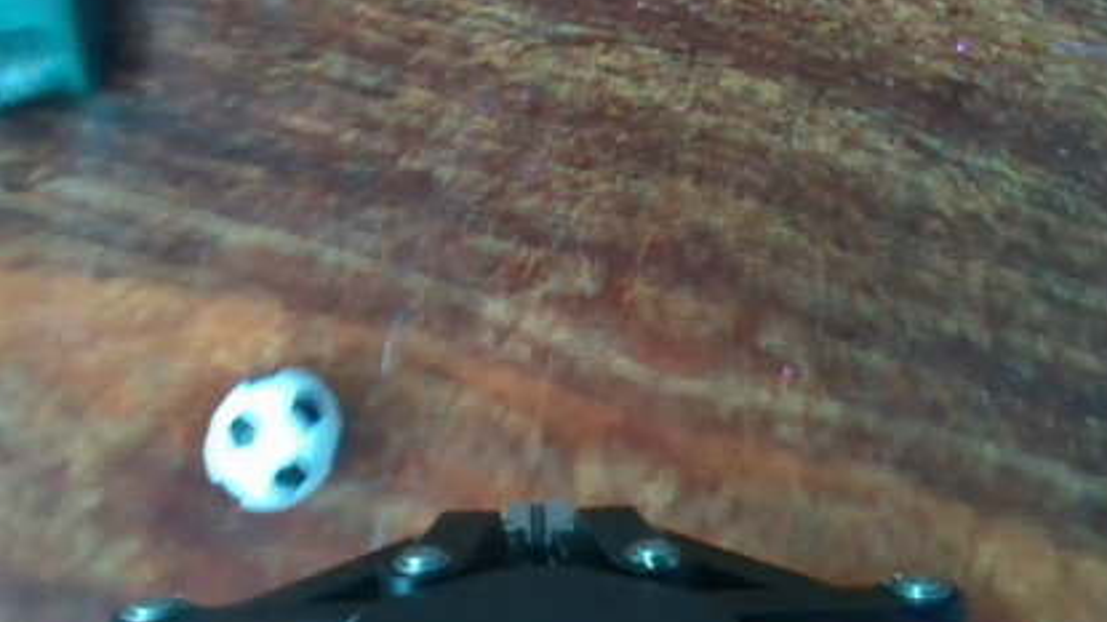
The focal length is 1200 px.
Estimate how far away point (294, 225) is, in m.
0.350
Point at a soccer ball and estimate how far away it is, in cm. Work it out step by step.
Pixel: (276, 425)
Endpoints: (227, 486), (325, 388)
Apparent size = √((325 - 227)² + (486 - 388)²) = 139 px
Actual size ≈ 3.6 cm
Depth = focal length · actual size / apparent size = 1200 · 3.6 / 139 = 31.1 cm
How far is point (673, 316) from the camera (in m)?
0.358
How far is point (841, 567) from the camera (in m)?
0.368
